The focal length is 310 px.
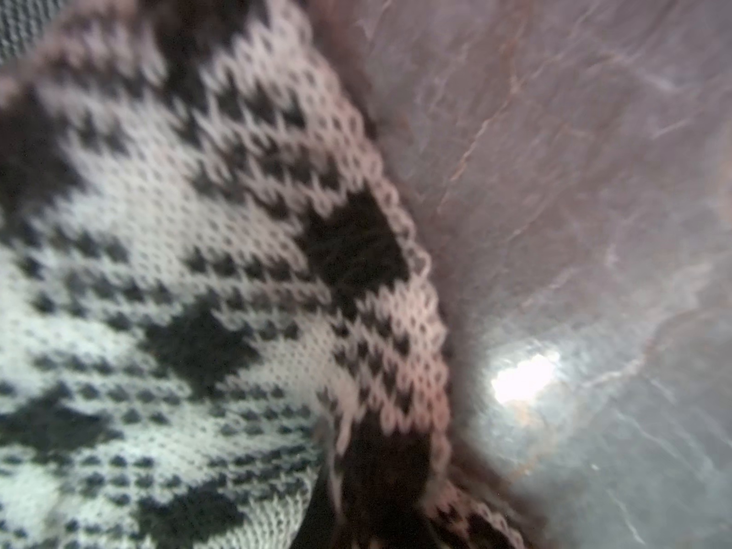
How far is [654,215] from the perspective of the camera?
0.286ft

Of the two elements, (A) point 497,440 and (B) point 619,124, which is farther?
(A) point 497,440

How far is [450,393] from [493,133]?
0.257 feet

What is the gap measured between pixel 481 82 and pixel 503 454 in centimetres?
11.2

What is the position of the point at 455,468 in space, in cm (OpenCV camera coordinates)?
(3.2, 6.4, 11.0)

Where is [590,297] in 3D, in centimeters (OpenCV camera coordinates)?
(6.8, 0.6, 9.3)

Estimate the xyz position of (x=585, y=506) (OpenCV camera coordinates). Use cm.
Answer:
(7.4, 7.2, 10.4)

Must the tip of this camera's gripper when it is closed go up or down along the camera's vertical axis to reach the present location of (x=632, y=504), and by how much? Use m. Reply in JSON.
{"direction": "down", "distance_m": 0.020}

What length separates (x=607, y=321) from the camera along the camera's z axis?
0.308 ft

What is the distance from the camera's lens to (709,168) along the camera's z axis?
83 mm

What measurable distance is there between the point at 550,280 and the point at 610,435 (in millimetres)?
51

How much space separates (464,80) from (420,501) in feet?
0.397

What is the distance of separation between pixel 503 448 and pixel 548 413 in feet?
0.062

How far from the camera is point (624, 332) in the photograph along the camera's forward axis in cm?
9.4

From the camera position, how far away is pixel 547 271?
9.4 centimetres

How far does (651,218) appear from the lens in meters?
0.087

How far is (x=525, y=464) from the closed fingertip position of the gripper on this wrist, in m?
0.056

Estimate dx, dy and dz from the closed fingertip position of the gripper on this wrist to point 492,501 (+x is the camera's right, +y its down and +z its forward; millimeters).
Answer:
(45, 25, 14)

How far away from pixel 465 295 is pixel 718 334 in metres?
0.071

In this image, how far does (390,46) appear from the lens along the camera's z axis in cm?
9.1

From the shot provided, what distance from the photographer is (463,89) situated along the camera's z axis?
3.55 inches

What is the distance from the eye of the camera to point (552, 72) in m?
0.086
